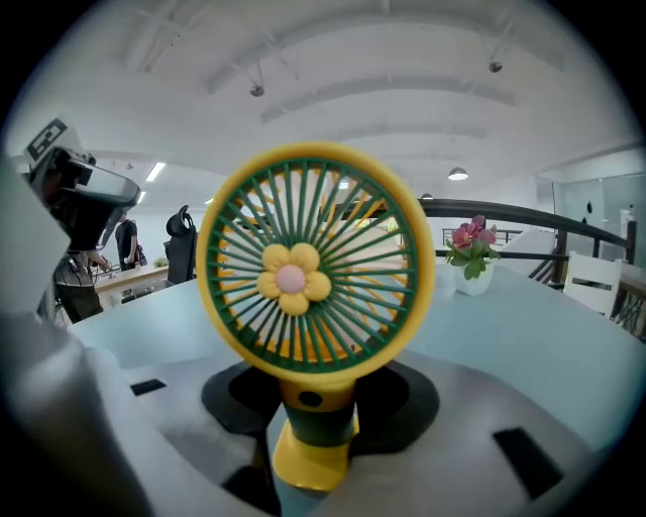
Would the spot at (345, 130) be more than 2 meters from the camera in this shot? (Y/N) Y
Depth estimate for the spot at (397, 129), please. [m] about 2.986 meters
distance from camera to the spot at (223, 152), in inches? about 88.5 inches
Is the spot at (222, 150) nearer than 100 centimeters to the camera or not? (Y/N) N
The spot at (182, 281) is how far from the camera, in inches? about 29.5 inches
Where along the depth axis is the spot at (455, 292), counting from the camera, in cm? about 26.8 centimeters
